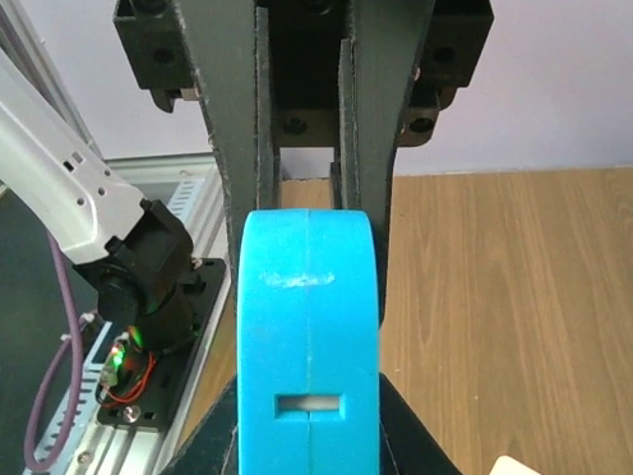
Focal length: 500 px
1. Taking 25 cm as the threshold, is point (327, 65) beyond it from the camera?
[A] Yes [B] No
B
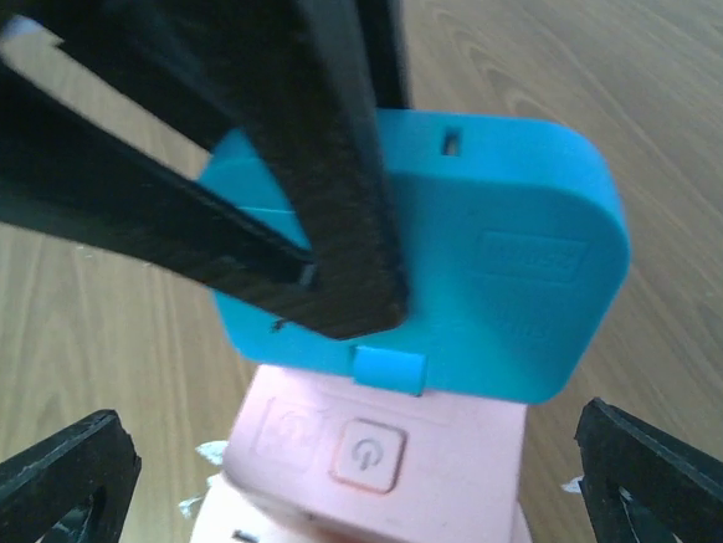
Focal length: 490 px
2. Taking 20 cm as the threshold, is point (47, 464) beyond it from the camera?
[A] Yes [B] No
B
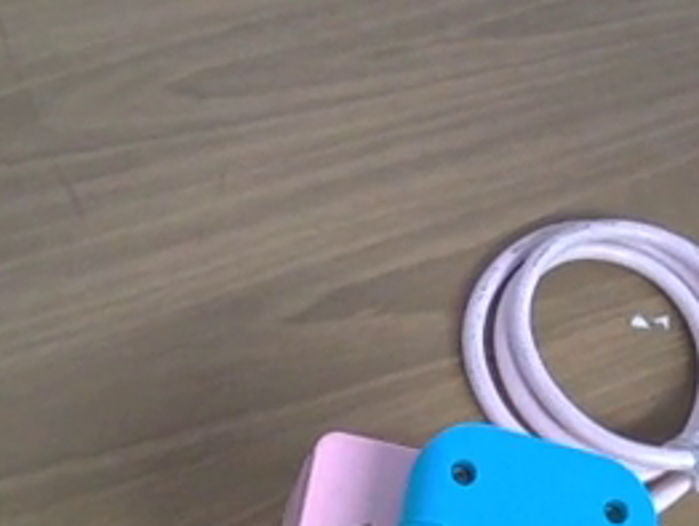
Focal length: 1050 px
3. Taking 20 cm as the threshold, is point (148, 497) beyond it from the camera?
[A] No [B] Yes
B
